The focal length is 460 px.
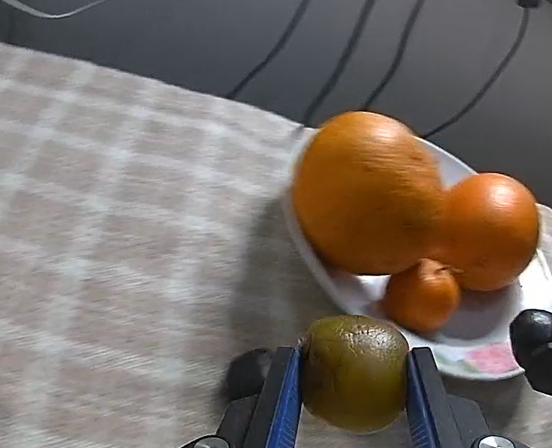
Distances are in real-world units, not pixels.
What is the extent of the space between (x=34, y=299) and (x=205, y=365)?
7.7 cm

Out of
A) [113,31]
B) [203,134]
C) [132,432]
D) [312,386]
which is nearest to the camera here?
[312,386]

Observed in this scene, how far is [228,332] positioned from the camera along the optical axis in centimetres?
19.4

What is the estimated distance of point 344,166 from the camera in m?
0.178

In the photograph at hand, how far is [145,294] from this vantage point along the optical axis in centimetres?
19.2

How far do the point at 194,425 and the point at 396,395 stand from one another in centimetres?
8.6

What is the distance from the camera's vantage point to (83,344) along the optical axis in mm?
167

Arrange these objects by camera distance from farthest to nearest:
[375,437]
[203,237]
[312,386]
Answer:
[203,237] > [375,437] > [312,386]

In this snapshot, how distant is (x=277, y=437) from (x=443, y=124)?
0.467 m

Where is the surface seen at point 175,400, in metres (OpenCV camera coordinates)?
(-0.040, 0.066, 0.165)

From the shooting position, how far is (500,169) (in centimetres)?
52.5

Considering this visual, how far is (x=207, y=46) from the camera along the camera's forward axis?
1.399 ft

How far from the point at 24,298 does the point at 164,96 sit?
165 millimetres

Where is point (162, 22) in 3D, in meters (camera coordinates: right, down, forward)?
(-0.115, -0.192, 0.406)

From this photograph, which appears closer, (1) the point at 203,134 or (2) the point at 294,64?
(1) the point at 203,134

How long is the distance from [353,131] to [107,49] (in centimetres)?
34.4

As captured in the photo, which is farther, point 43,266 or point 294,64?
point 294,64

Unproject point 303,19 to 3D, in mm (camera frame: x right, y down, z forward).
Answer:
(21, -192, 406)

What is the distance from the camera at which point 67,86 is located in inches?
10.31

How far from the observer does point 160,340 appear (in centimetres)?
18.0

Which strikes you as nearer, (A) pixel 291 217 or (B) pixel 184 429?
(B) pixel 184 429

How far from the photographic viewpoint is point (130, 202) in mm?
222

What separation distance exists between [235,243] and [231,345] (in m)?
0.056
